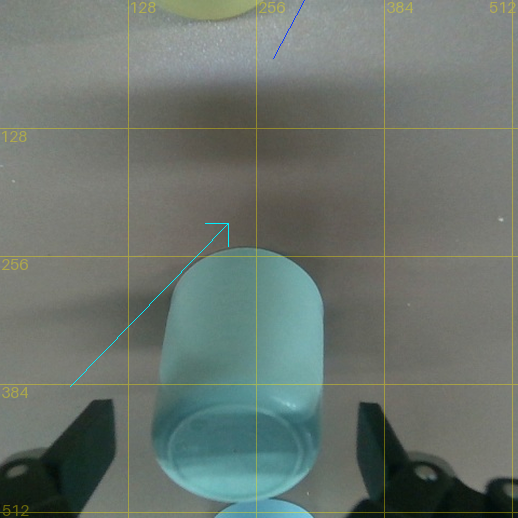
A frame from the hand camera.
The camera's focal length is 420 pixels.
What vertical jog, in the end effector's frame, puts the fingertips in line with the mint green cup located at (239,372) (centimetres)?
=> up by 2.9
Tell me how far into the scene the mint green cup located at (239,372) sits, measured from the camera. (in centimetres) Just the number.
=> 13.0
